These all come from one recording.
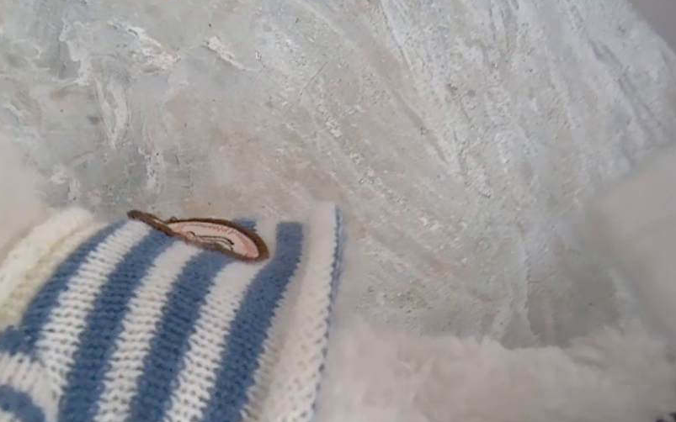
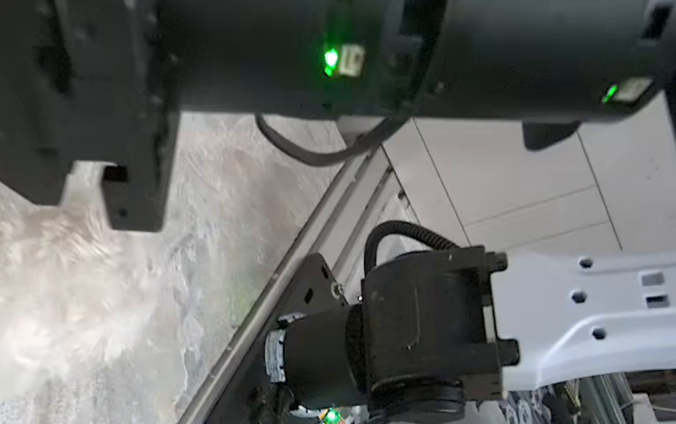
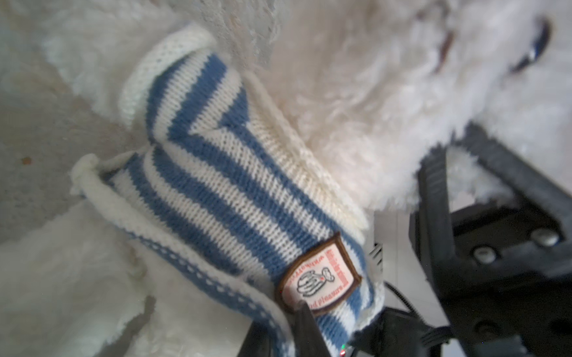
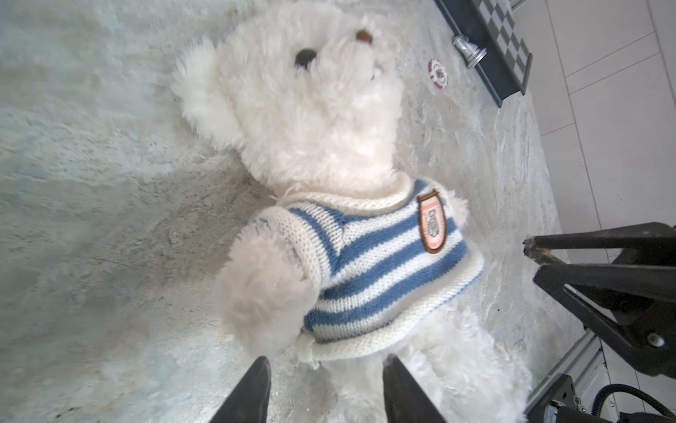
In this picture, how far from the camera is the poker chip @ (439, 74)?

14.8in

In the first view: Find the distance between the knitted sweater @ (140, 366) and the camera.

3.8in

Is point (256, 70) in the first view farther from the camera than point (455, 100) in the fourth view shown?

no

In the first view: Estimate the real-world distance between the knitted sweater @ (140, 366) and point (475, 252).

9.3in

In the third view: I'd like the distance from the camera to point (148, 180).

3.3in

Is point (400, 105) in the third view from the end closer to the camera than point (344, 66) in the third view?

no

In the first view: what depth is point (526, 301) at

12.1in

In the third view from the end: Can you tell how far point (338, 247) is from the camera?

21.7in

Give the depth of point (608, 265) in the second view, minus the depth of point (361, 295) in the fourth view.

8.6in

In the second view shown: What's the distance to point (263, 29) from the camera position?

5.1in

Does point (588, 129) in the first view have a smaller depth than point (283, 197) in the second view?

yes

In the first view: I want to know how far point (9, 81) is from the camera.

8.8in

